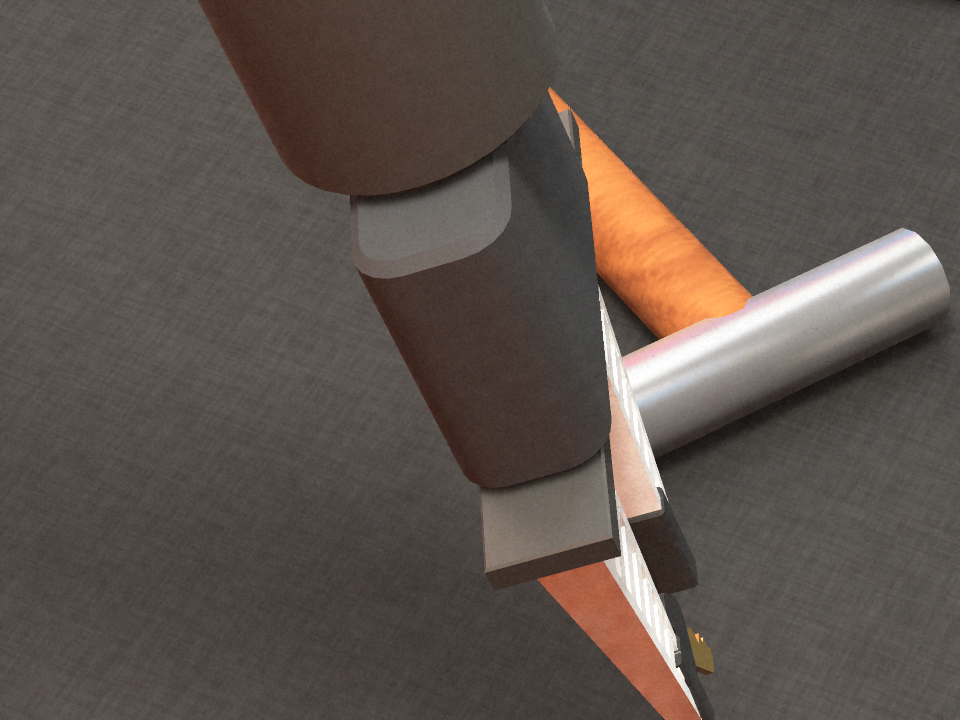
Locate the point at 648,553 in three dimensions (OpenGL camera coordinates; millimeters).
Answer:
(35, -40, -722)

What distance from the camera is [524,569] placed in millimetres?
613

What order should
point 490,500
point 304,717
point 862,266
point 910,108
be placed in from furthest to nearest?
point 910,108 → point 862,266 → point 304,717 → point 490,500

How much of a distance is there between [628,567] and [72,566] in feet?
0.768

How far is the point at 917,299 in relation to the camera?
2.901ft

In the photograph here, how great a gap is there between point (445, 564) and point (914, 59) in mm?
227

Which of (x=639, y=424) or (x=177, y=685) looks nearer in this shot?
(x=639, y=424)

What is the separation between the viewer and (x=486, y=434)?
61.3cm

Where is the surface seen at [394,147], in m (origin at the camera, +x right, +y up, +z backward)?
(-0.014, 0.036, -0.586)

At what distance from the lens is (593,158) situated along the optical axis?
91.3 centimetres

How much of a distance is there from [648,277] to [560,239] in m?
0.264

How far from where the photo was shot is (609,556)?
24.09 inches

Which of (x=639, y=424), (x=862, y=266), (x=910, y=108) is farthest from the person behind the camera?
(x=910, y=108)

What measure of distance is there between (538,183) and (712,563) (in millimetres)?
248

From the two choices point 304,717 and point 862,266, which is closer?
point 304,717

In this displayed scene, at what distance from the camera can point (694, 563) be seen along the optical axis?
0.732 metres

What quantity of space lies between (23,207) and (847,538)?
24.4 cm

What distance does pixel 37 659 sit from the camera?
829 millimetres

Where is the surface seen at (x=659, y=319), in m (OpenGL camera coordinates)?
(0.046, 0.010, -0.885)

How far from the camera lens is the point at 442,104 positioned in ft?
1.911

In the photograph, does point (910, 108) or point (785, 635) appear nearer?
point (785, 635)

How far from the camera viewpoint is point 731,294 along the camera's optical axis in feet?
2.881

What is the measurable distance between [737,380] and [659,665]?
0.670 feet
